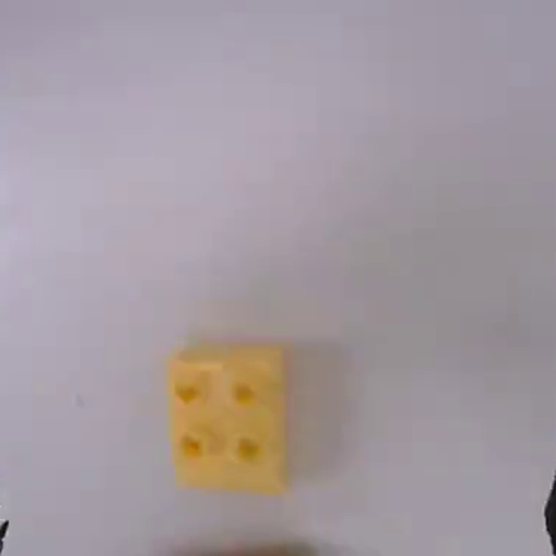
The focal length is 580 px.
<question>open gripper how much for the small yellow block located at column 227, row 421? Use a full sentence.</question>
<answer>The width across the small yellow block located at column 227, row 421 works out to 34 millimetres.</answer>
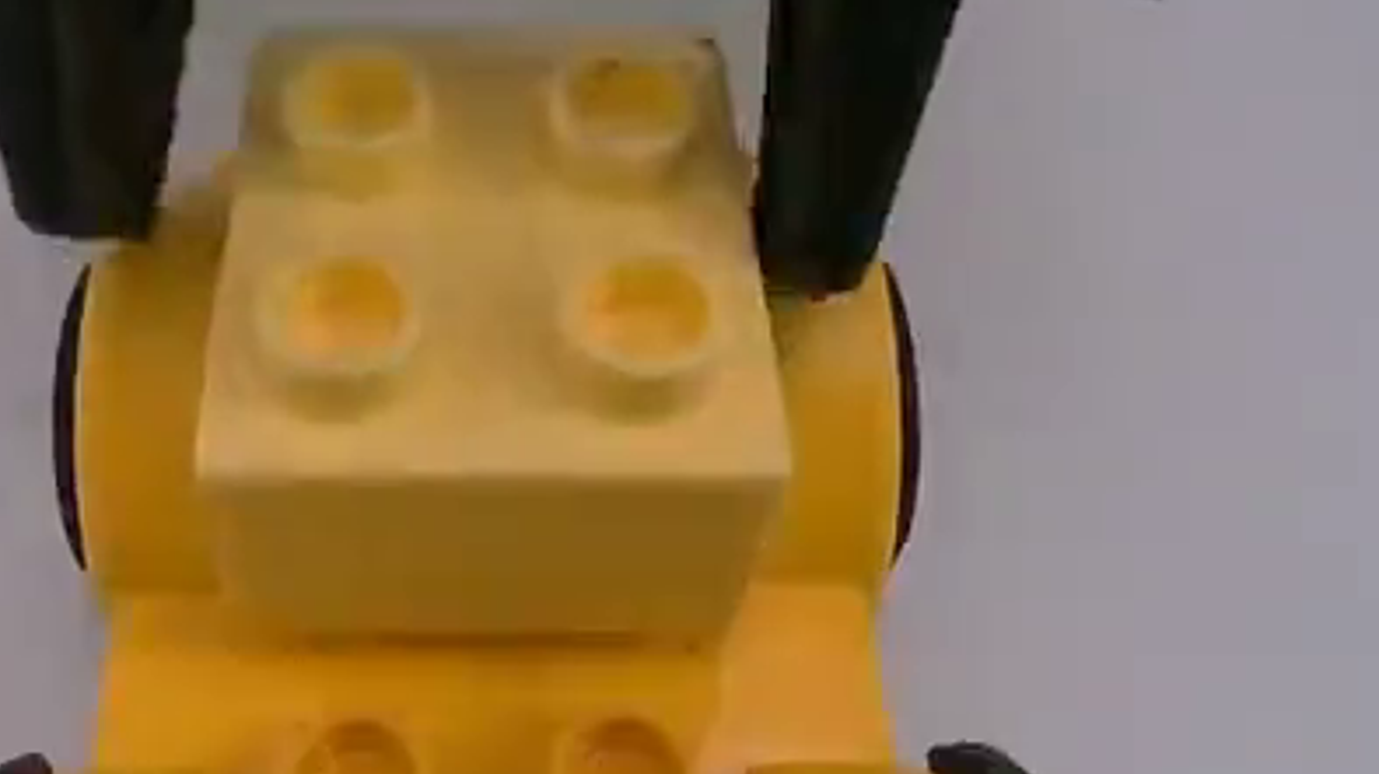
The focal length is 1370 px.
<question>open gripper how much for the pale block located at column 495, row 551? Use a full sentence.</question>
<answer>The width across the pale block located at column 495, row 551 works out to 32 millimetres.</answer>
